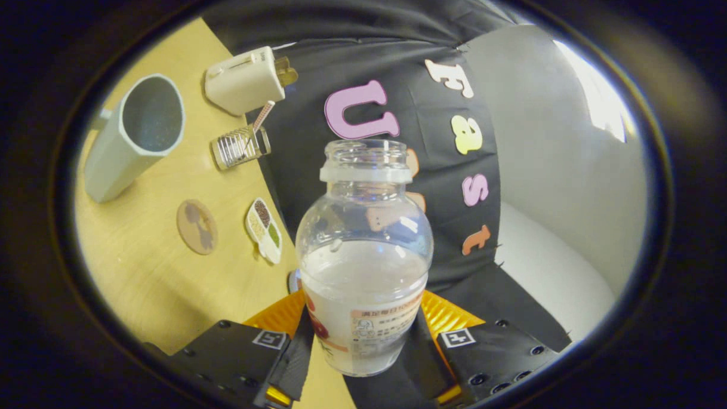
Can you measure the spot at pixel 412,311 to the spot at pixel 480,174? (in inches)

47.2 inches

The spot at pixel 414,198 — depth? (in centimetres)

88.4 centimetres

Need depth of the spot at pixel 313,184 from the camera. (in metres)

0.738 metres

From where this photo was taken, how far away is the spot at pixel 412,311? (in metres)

0.083 metres

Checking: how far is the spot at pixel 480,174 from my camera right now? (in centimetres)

103.0 centimetres

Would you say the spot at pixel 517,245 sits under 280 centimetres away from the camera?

Yes

